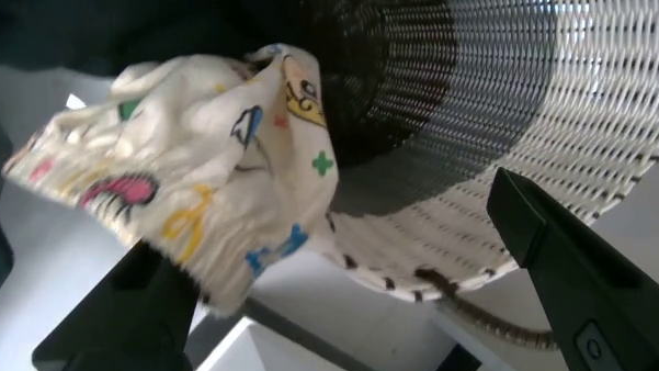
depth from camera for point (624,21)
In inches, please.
14.3 inches
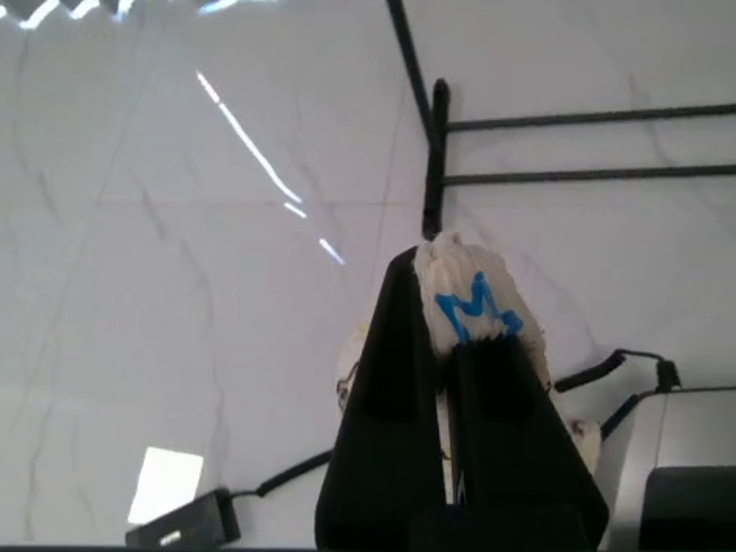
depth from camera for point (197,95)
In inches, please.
54.2 inches
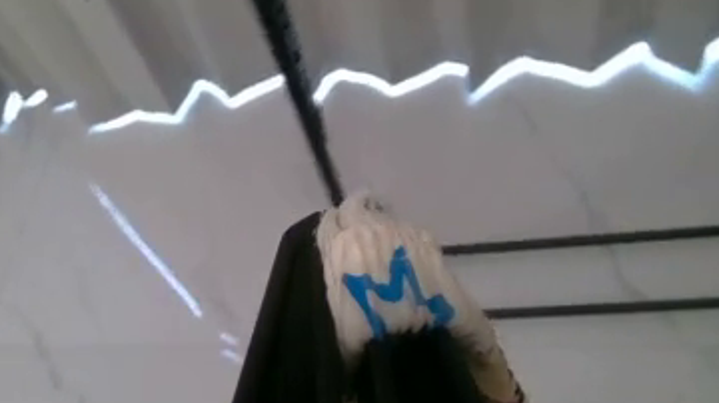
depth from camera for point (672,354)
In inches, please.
45.3 inches
